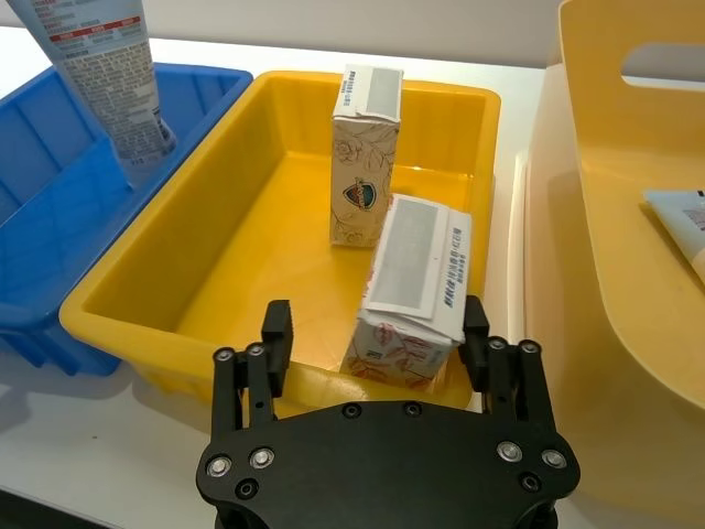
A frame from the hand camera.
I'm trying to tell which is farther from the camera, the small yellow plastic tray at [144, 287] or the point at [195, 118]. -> point at [195, 118]
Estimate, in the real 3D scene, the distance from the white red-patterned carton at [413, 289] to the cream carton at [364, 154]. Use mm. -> 96
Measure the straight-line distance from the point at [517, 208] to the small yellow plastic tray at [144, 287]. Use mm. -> 251
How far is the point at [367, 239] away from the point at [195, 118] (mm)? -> 189
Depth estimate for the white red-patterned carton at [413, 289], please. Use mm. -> 147
